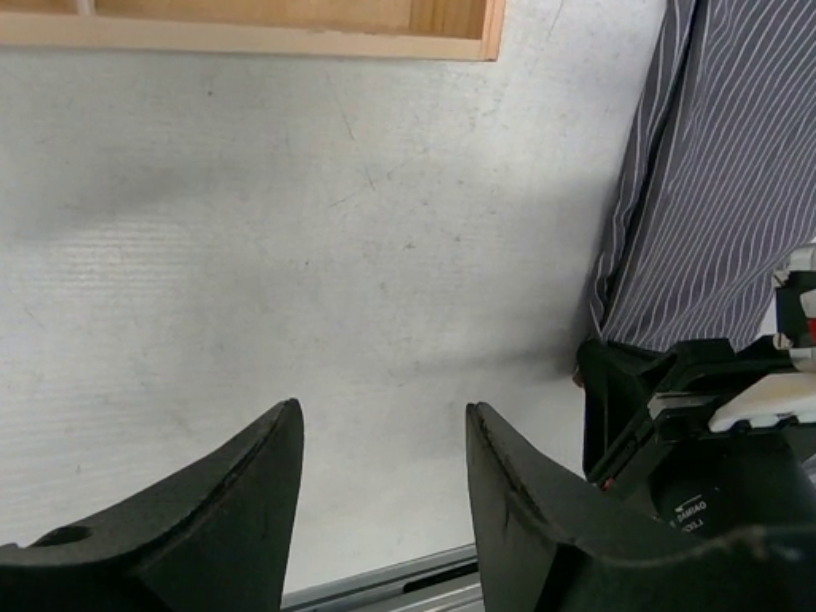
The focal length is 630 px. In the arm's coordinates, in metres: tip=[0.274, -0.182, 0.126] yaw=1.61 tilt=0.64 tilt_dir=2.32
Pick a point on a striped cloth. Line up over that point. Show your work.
Striped cloth: at (783, 53)
Spot straight below the gripper: (253, 264)
Error right in the image ≈ 0.289 m
Error up in the image ≈ 0.067 m
Image right, in the arm's axes = (cos(yaw), sin(yaw)) = (cos(1.61), sin(1.61)) = (-0.039, 0.999)
Image up, in the arm's axes = (-sin(yaw), cos(yaw)) = (-0.999, -0.039)
Move = error right × image right + error up × image up = 0.289 × (-0.039, 0.999) + 0.067 × (-0.999, -0.039) = (-0.078, 0.286) m
Goal = tip + move = (0.274, -0.182) + (-0.078, 0.286) = (0.196, 0.104) m
Length of the move = √((-0.078)² + 0.286²) = 0.296 m
Lined up to begin with (within 0.02 m)? 0.296 ≥ 0.02, so no
